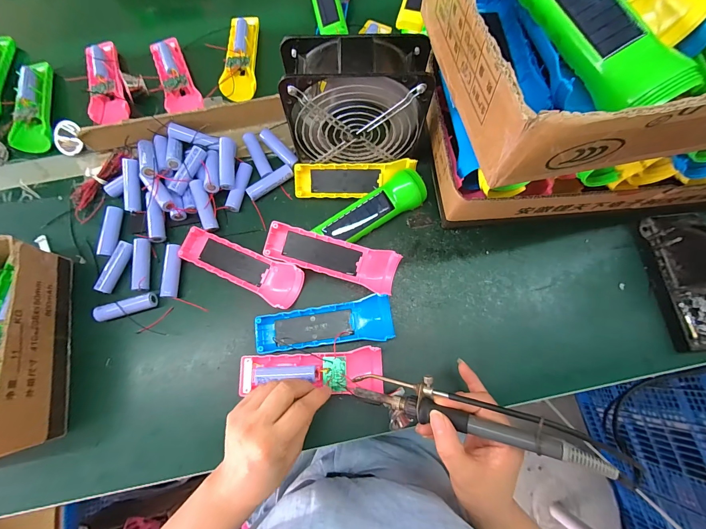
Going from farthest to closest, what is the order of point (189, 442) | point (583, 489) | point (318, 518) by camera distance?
point (583, 489) > point (189, 442) > point (318, 518)

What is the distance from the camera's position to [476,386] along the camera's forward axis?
31.1cm

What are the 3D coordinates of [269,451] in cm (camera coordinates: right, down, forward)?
(-6.5, 14.6, 23.9)

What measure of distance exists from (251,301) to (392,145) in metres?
0.254

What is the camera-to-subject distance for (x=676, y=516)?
0.724 metres

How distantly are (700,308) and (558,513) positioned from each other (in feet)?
2.709

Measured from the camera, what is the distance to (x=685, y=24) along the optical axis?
207 millimetres

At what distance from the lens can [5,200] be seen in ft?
1.376

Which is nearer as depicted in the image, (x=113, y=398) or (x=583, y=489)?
(x=113, y=398)

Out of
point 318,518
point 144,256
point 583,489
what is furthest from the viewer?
point 583,489

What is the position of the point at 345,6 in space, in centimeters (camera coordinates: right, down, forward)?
(-1.2, -40.8, 48.4)

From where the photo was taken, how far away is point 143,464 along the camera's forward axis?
0.333m

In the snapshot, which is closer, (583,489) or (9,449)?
(9,449)

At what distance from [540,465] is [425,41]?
3.760ft

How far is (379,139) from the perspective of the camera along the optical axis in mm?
353

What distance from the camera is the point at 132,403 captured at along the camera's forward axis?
1.153 feet

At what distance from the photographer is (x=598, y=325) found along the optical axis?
0.364m

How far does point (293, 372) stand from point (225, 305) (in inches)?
4.94

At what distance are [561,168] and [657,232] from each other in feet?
0.845

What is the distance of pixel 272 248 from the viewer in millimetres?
364

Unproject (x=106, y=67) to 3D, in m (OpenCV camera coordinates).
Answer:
(-0.369, -0.296, 0.460)

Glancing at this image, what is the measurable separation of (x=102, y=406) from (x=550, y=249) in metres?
0.568

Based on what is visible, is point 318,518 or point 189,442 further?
point 189,442
